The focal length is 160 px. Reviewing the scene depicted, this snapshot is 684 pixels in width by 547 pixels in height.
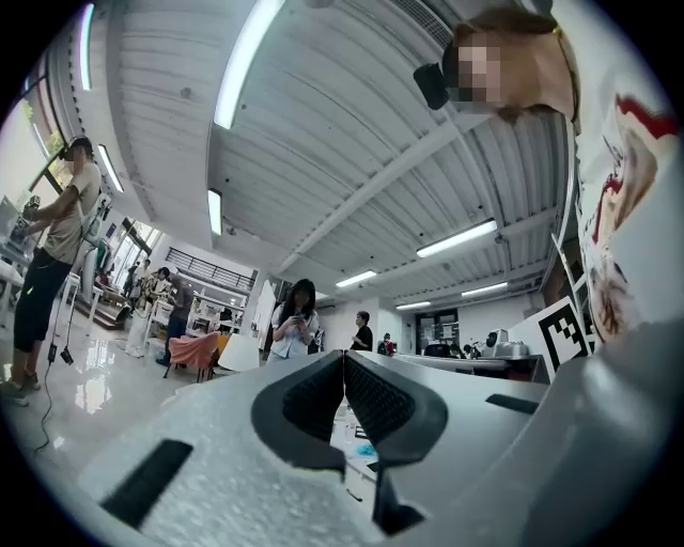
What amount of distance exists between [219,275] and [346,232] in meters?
5.880

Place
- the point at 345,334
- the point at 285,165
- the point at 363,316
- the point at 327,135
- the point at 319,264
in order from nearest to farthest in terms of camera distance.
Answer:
the point at 327,135, the point at 285,165, the point at 363,316, the point at 319,264, the point at 345,334

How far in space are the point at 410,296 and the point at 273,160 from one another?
5349 mm

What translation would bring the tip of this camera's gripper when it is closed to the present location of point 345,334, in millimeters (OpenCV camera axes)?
(161, 2243, 5462)

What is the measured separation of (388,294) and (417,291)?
100.1 centimetres

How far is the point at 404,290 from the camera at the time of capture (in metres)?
4.935

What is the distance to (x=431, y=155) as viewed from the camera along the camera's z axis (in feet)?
4.611

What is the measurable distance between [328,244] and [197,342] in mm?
2846

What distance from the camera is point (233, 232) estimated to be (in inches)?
101.10

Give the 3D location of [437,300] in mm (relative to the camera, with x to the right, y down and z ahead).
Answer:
(3263, 991, 4914)

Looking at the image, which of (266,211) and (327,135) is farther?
(266,211)

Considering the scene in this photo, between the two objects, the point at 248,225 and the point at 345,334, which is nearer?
the point at 248,225

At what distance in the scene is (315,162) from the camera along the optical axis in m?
1.710

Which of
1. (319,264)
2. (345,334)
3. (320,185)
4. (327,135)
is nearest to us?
(327,135)

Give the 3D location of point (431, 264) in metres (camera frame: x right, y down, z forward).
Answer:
(1.988, -0.157, 3.273)

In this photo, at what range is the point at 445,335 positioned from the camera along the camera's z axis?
5.298m

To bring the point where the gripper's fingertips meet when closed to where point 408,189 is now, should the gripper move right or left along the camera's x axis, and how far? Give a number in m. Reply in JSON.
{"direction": "right", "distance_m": 0.874}

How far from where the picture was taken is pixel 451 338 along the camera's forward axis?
510.3cm

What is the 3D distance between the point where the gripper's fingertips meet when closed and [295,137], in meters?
2.081

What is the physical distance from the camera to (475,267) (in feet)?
10.598

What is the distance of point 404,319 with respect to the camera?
5.803 m

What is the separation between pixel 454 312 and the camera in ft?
17.561

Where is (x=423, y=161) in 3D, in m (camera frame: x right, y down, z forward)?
(0.938, -1.248, 1.498)

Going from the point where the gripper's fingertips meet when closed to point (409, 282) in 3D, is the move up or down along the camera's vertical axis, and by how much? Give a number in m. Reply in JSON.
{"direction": "down", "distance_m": 0.266}

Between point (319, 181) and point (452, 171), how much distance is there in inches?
66.10

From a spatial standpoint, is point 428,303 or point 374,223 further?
point 428,303

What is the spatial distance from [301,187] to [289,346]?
2.003 m
